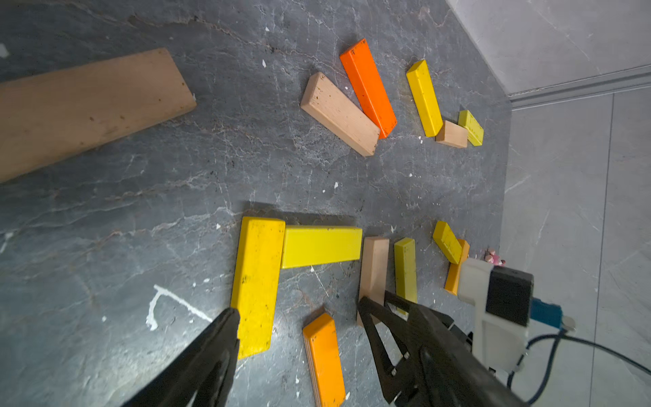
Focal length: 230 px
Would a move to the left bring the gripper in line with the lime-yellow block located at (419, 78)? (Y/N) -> N
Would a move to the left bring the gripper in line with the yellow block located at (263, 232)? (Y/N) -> Y
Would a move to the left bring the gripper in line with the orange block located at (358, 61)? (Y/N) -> N
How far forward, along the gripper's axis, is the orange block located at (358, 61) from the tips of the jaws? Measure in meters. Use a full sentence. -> Looking down the gripper's axis, the fingertips are behind the orange block located at (358, 61) by 0.179 m.
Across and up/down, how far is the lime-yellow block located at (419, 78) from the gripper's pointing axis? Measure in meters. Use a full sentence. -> In the gripper frame, pointing the fingers straight at the lime-yellow block located at (419, 78) calls for a shift of 0.117 m to the right and 0.081 m up.
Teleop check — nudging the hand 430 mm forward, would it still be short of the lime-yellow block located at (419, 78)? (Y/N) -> N
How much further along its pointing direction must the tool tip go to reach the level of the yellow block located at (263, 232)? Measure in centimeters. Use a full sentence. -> The axial distance from the jaws to the yellow block located at (263, 232) is 6.9 cm.
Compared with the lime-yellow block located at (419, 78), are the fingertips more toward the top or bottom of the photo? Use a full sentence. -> The fingertips are nearer the bottom of the photo than the lime-yellow block located at (419, 78).
